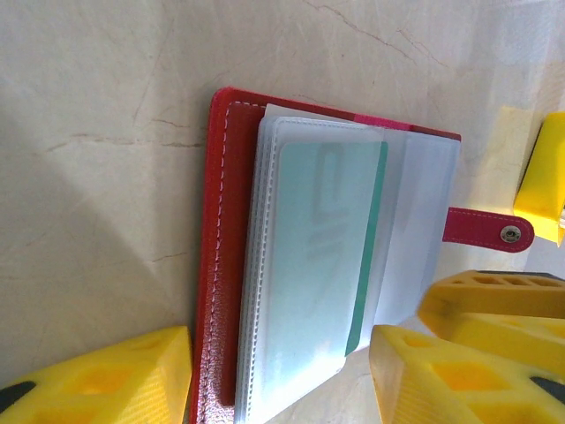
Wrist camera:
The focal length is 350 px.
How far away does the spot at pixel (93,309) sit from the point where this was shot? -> about 7.4 cm
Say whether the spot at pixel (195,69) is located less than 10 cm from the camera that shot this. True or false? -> true
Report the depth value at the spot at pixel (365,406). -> about 19.6 cm
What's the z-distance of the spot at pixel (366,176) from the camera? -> about 11.6 cm
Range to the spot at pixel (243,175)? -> about 8.5 cm
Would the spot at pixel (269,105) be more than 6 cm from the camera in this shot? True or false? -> true
